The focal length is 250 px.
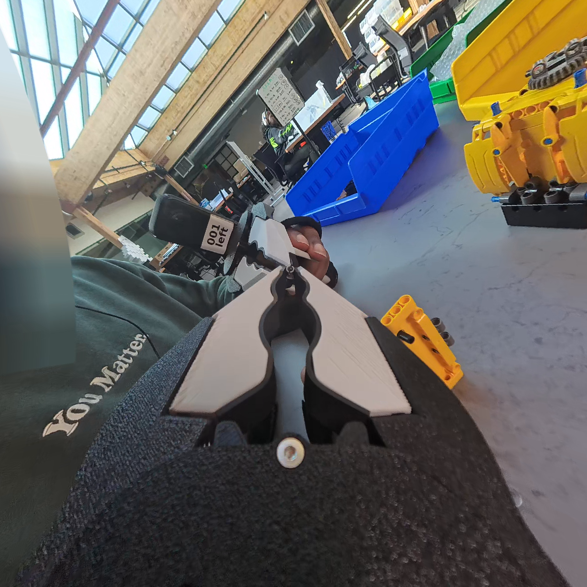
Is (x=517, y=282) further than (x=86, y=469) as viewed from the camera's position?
Yes

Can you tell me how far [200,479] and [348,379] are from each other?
43 millimetres

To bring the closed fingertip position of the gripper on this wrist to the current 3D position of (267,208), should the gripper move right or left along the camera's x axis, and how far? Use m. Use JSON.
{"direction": "left", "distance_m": 0.023}

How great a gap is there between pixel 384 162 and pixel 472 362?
1.223ft

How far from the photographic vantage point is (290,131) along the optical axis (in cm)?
305.9

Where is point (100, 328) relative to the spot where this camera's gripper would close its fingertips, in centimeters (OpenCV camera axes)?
(-19.8, 5.1, 10.1)

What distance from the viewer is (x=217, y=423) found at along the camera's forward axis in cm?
6.2

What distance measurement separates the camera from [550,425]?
13.4 centimetres

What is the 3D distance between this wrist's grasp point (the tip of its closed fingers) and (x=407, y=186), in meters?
0.38

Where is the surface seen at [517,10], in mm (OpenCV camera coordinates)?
(279, -353, 307)

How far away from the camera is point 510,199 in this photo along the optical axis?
21.7 centimetres

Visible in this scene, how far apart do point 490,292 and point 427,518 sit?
0.22 metres

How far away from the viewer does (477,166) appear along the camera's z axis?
21.5 cm

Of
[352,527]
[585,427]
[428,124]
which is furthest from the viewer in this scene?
[428,124]

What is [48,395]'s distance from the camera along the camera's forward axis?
0.18 metres

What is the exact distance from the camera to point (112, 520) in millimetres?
43

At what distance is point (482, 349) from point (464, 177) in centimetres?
26.7

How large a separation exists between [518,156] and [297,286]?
216mm

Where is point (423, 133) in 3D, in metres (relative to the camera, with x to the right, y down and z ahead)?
(0.254, -0.312, 0.479)

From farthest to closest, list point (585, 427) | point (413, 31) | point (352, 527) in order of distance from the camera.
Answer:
point (413, 31)
point (585, 427)
point (352, 527)

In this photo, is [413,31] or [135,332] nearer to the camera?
[135,332]

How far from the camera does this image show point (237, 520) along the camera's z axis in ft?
0.14

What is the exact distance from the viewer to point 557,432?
131 millimetres

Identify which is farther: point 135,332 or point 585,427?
point 135,332

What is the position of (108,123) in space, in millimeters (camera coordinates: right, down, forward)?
(-3271, -3007, 4344)

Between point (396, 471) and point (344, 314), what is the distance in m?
0.06

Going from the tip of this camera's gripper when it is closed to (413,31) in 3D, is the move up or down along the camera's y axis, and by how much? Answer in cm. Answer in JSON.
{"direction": "up", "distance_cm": 295.1}
